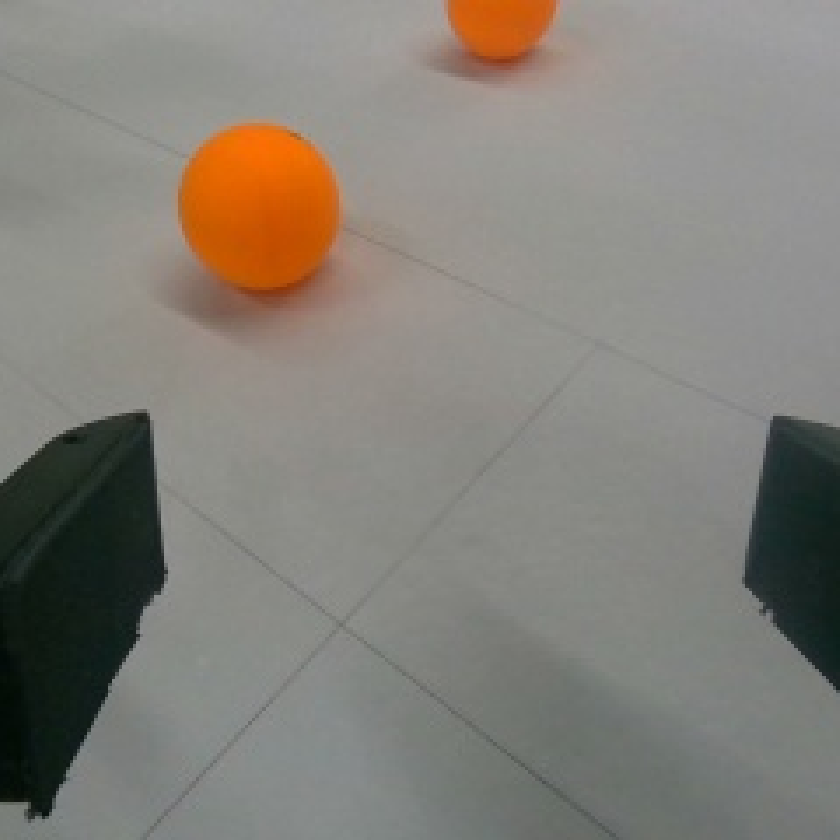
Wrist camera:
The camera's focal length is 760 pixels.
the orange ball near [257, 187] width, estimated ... 3.7 centimeters.
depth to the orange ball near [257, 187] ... 17.5 centimeters.
